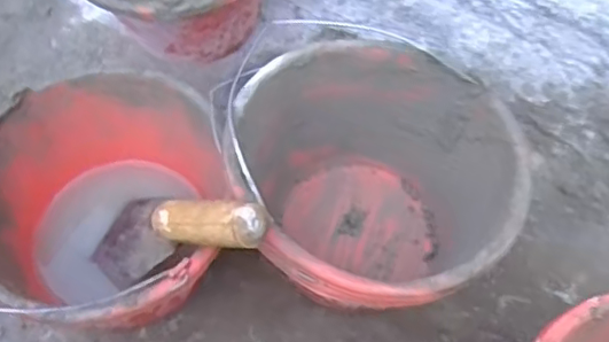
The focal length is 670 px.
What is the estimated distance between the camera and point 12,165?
64.0 centimetres

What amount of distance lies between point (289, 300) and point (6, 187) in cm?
30.2

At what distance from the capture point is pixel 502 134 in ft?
1.856

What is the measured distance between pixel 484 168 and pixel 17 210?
17.84 inches

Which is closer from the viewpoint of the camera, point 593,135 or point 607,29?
point 607,29

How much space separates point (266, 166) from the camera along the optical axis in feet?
2.142

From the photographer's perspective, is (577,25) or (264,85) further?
(577,25)

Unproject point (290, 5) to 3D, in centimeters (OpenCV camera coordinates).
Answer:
(-1.8, -21.9, 87.7)

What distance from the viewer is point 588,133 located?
0.733 metres

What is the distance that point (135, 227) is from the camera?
2.143ft

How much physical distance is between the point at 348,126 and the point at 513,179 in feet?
0.639

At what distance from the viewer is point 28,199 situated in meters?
0.675

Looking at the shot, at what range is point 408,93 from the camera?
64.0 cm

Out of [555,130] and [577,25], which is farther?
[555,130]

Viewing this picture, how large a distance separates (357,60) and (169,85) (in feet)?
0.582

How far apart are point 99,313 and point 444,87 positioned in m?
0.350

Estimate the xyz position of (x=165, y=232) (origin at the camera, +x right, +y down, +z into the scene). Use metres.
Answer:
(-0.109, 0.048, 0.521)

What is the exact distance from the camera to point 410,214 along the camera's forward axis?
27.61 inches

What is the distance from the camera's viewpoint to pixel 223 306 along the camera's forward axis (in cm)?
68.9

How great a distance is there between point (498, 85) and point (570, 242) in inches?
7.37

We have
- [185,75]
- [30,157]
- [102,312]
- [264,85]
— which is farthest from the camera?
[185,75]

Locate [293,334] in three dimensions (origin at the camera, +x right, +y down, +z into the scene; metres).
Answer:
(-0.012, 0.161, 0.663)

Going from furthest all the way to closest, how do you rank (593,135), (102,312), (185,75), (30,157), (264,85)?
(185,75) → (593,135) → (30,157) → (264,85) → (102,312)
